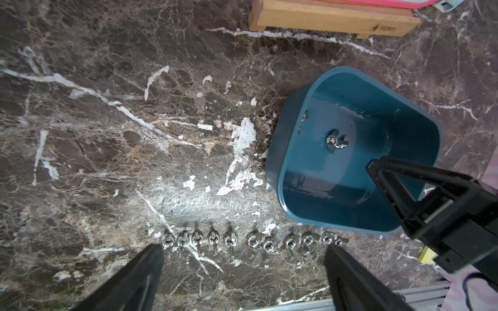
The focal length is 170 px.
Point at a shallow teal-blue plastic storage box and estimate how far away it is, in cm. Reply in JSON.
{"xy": [322, 184], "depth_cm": 27.9}
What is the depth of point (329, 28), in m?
0.18
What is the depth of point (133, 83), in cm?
18.1
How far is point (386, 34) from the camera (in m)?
0.20
